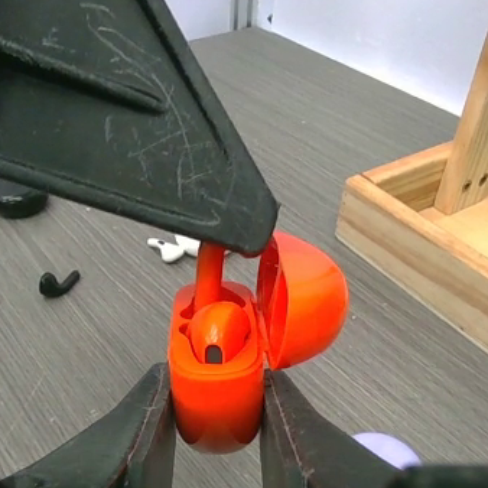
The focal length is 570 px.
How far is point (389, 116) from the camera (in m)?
0.609
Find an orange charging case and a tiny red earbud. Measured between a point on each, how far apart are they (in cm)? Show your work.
Orange charging case: at (296, 311), depth ≈ 11.1 cm
Tiny red earbud: at (220, 327), depth ≈ 11.8 cm
Gap across the image ≈ 1.5 cm
Depth gap = 11.8 - 11.1 = 0.7 cm
Distance = sqrt(gap across the image^2 + depth gap^2) = sqrt(1.5^2 + 0.7^2) = 1.7 cm
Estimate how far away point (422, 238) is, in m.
0.371
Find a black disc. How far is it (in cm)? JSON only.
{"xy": [18, 202], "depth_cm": 44.3}
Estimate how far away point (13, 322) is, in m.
0.370
